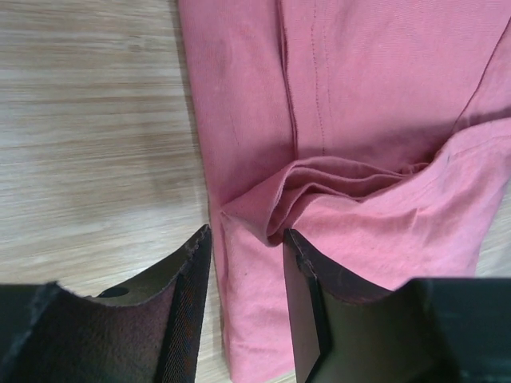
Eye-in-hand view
<question>Are my fingertips within 4 cm of the pink cloth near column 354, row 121?</question>
<answer>No</answer>
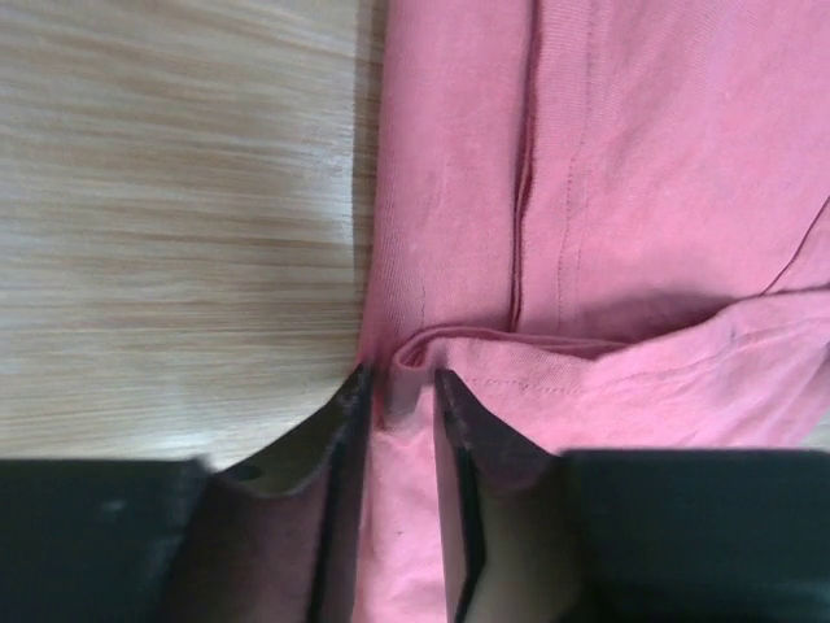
<question>Are my fingertips within 4 cm of the pink cloth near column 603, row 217?</question>
<answer>No</answer>
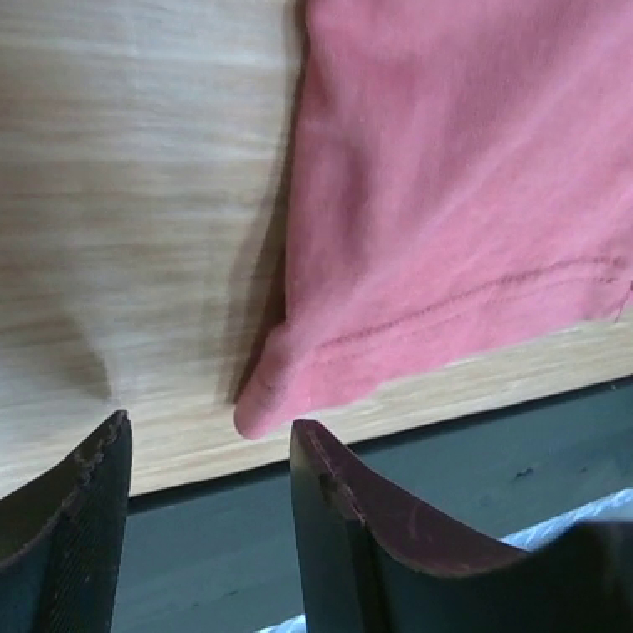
<question>Are my fingertips within 19 cm of the pink cloth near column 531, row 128?</question>
<answer>Yes</answer>
